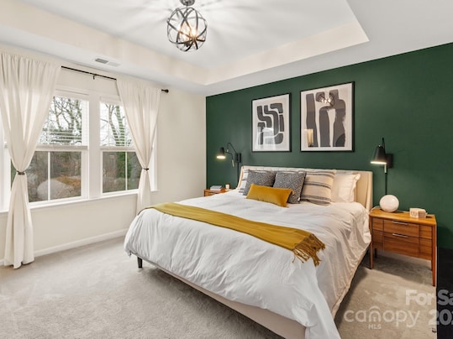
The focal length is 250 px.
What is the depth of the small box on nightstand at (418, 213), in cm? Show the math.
Edge pixels: (409, 212), (427, 213)
Real size: about 19.1 cm
Size in pixels = sqrt((427 - 409)^2 + (213 - 212)^2) = 18 px
Depth = focal length * real size / size in pixels = 250 * 19.1 / 18 = 265.3 cm
